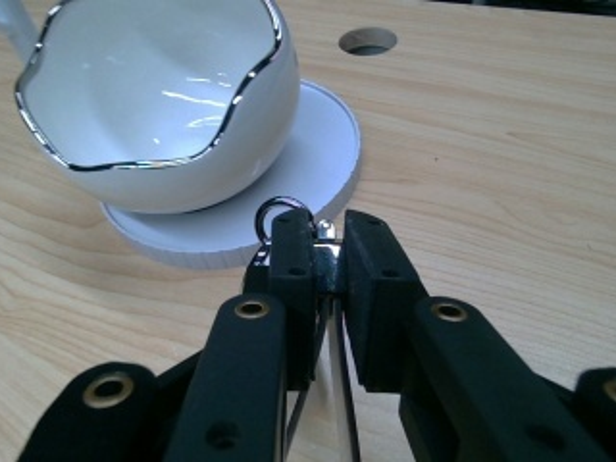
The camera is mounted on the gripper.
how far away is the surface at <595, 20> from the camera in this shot 34.8 cm.
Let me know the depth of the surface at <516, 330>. 18.8 cm.
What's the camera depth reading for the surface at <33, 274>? 23.3 cm.
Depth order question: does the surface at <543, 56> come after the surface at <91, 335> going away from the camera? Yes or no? Yes.
